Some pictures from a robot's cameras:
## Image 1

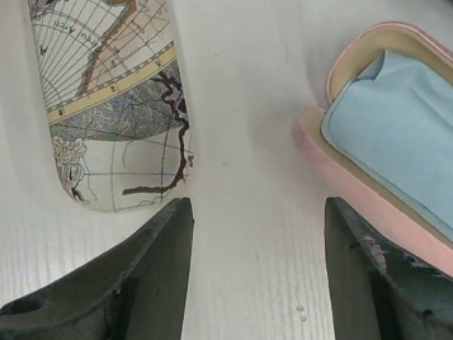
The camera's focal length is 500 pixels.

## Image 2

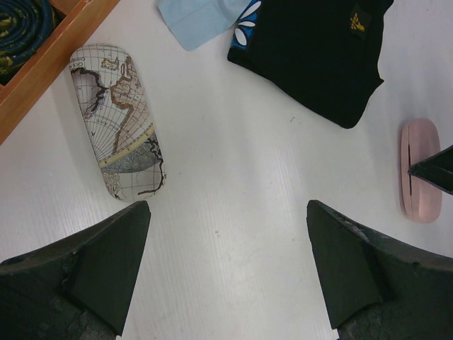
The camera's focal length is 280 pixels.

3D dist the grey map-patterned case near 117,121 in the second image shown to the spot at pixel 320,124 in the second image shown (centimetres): 26.4
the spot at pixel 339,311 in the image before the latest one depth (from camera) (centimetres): 12.2
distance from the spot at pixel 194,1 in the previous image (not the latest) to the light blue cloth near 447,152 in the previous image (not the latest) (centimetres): 15.1
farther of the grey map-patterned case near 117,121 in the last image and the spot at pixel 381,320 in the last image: grey map-patterned case near 117,121 in the last image
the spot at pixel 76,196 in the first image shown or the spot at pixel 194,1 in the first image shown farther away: spot at pixel 194,1 in the first image shown
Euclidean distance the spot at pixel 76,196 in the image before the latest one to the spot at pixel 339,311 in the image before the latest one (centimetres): 13.0
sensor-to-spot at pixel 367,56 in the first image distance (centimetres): 23.0
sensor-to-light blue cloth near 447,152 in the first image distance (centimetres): 22.8
